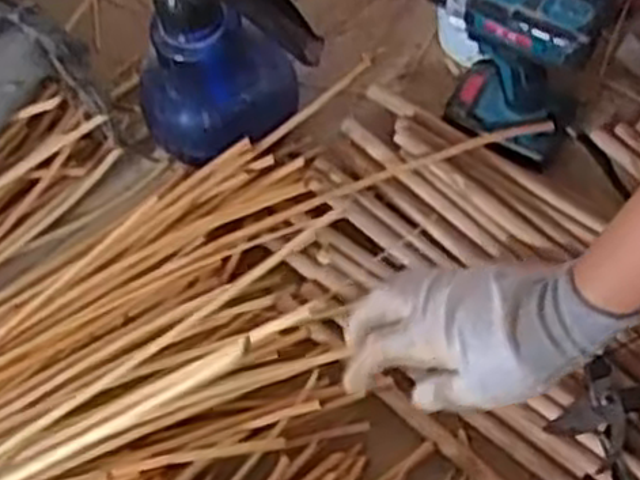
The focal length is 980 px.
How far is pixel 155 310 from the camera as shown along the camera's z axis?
2.705ft

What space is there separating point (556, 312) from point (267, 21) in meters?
0.329

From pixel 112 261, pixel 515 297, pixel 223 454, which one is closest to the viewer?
pixel 515 297

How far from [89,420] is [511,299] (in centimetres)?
36.9

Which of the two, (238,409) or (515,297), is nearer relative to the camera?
(515,297)

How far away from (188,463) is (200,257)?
0.574 ft

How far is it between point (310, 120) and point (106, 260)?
22.0 centimetres

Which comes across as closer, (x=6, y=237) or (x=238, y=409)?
(x=238, y=409)

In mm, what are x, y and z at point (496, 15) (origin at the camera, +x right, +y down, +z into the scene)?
(134, -170, 732)

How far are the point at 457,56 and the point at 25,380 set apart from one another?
18.99 inches

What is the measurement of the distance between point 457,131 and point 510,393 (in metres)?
0.334

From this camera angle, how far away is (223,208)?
0.841 metres

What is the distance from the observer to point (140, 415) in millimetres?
789

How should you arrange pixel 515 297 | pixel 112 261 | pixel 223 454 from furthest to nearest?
pixel 112 261 > pixel 223 454 > pixel 515 297

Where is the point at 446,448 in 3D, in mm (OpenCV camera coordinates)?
(102, 167, 788)

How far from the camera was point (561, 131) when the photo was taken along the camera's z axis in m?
0.872

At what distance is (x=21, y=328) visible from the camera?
0.820 metres

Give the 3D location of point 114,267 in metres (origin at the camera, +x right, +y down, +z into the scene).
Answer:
(-0.173, 0.023, 0.828)

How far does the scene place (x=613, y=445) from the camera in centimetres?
76.2

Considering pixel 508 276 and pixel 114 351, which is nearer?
pixel 508 276

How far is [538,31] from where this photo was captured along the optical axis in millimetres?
720

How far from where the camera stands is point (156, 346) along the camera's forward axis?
2.669ft

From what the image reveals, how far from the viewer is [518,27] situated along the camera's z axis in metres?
0.728
